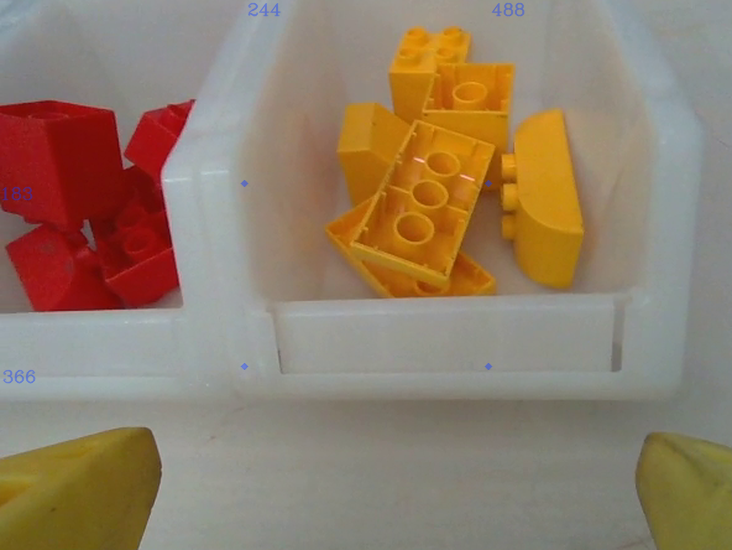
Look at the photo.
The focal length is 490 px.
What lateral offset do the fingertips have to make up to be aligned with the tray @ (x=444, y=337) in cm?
Right 1.1 cm

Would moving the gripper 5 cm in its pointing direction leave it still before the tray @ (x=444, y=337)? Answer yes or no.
No

